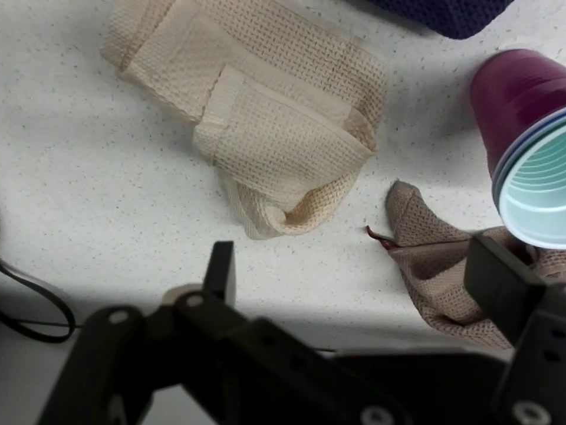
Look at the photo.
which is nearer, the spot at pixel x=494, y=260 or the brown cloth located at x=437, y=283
The spot at pixel x=494, y=260 sits closer.

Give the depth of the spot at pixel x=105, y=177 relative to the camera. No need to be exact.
Approximately 42 centimeters.

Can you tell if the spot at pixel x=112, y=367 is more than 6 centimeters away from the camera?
yes

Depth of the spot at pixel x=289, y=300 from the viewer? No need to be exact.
Roughly 51 centimeters from the viewpoint.

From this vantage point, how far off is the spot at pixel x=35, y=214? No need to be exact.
I'd estimate 45 centimeters.

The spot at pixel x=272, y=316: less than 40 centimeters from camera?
no

